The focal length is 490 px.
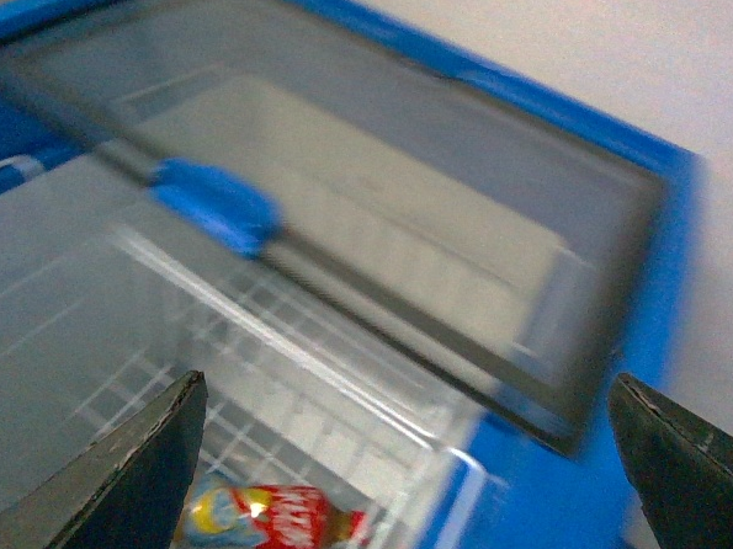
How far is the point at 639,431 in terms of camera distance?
9.0 cm

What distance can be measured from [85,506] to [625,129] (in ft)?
1.743

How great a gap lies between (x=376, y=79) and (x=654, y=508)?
472mm

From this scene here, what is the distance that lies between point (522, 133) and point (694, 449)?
17.37 inches

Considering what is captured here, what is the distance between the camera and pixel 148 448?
77 mm

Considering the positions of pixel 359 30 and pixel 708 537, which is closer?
pixel 708 537

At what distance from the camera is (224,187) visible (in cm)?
30.8

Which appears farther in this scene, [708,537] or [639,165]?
[639,165]

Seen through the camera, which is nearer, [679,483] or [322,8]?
[679,483]

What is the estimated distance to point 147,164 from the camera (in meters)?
0.328

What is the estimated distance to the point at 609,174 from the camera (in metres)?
0.452

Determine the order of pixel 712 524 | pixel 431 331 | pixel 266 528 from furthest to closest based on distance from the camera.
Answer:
pixel 266 528, pixel 431 331, pixel 712 524

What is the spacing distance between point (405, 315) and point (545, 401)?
8.8 cm

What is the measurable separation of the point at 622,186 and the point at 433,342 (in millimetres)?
279

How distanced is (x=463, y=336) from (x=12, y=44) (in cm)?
42.5

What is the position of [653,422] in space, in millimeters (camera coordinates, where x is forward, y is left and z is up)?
(86, -51, -26)

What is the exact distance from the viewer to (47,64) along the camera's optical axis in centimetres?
38.9

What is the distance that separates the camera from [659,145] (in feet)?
1.534

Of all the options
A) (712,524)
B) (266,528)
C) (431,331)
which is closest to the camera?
(712,524)

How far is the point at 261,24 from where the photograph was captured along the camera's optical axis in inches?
20.64

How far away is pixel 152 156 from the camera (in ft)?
1.102

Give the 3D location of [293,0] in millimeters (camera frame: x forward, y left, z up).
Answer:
(581, 86, 325)

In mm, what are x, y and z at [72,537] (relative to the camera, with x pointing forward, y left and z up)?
(62, 38, -34)
